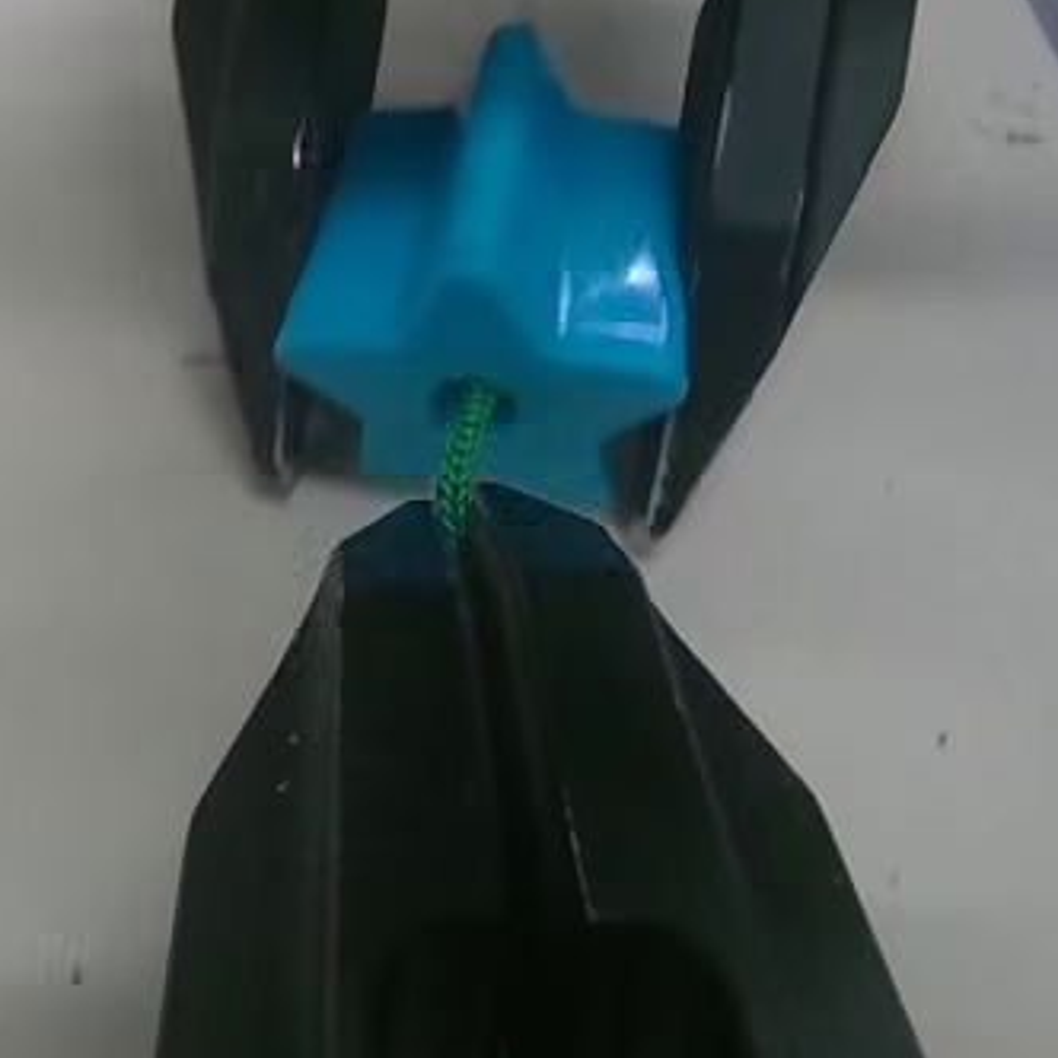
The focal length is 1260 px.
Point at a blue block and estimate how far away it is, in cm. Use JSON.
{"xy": [489, 307], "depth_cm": 9.5}
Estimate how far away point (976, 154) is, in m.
0.146
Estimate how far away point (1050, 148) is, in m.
0.148
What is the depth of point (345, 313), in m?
0.103
